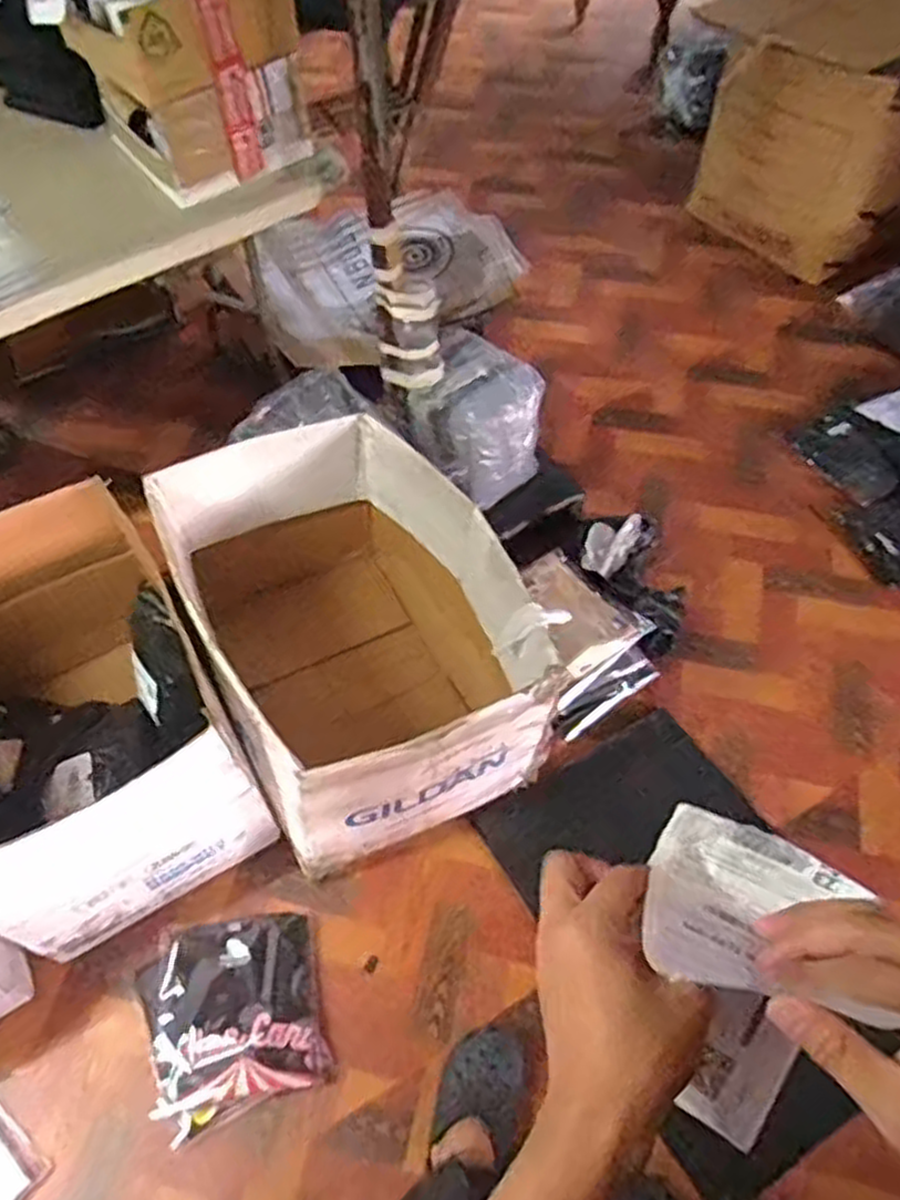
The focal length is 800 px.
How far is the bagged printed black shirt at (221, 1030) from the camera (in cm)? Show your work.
Edges: (191, 927), (220, 1121)
Physical size ~ 30.5 cm
Size in pixels = sqrt((220 - 191)**2 + (1121 - 927)**2) = 196 px
Distance from the camera = focal length * physical size / size in pixels = 800 * 30.5 / 196 = 124.5 cm
